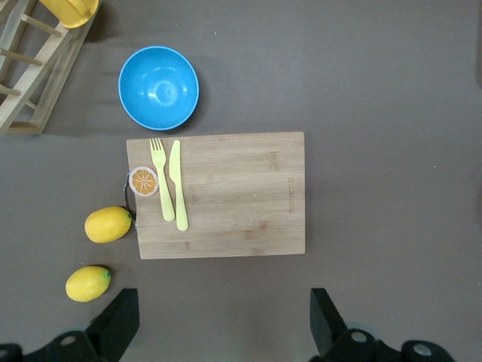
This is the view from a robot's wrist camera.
Question: Identify whether the orange-slice disc is left or right of the gripper in the image.
Answer: left

Question: left/right + up/down from the tool axis to the yellow plastic knife at column 175, row 158
In cm, please.
Answer: left: 11.7 cm, then up: 7.6 cm

Question: Right or left: which way to slide the gripper toward the yellow plastic fork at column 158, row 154?
Answer: left

Question: The gripper needs to line up with the cutting board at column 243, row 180; what side-to-side move does that take (cm)?
Answer: right: 1.0 cm

